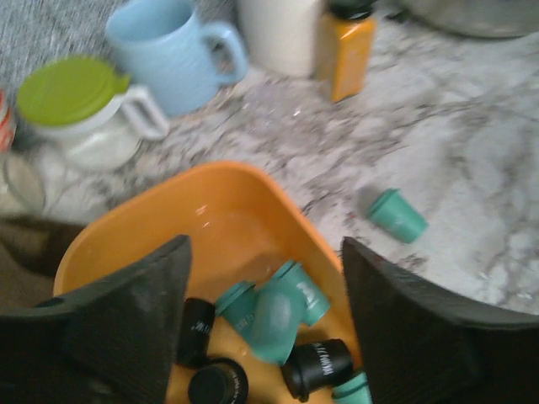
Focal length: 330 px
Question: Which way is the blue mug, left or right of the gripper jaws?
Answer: left

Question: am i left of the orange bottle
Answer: yes

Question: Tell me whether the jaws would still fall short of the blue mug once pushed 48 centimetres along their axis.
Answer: no

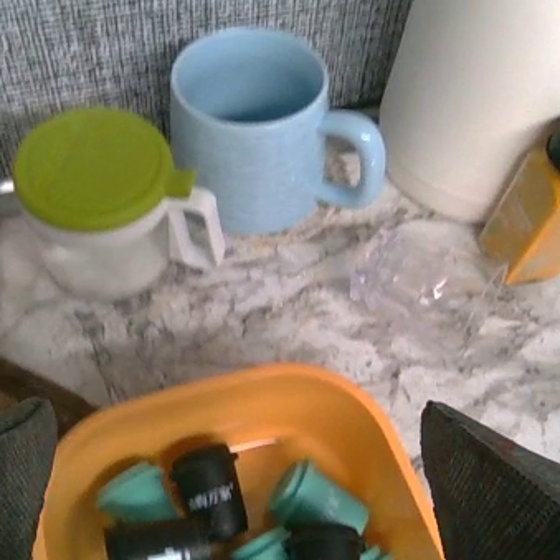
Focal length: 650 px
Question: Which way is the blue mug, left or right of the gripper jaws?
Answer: right

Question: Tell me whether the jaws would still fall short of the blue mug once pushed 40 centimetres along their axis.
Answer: no

